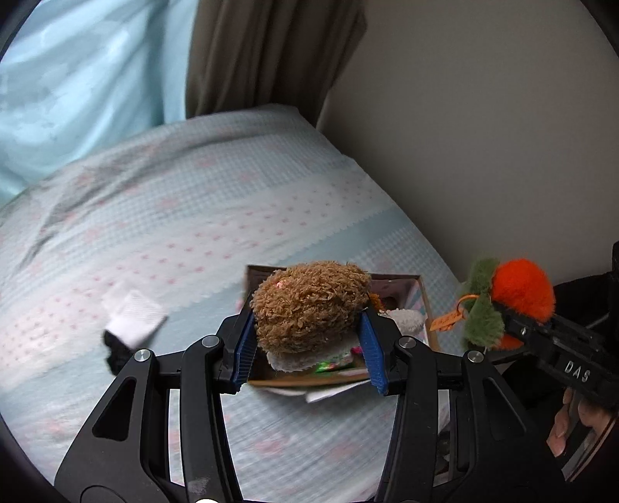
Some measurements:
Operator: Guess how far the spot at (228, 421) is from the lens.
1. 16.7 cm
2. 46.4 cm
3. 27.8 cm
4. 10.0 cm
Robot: 3.
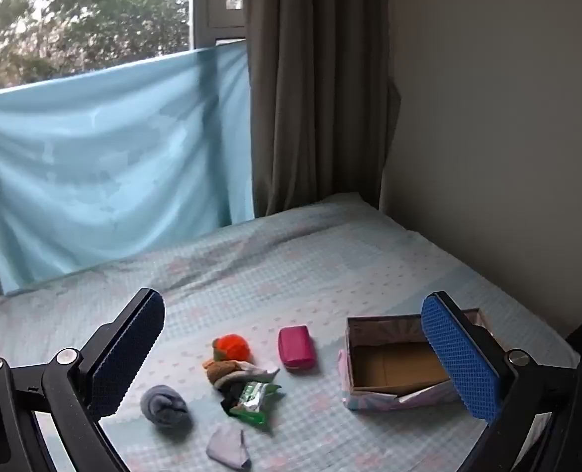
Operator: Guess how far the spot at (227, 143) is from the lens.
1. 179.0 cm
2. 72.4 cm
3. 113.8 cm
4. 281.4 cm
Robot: 3.
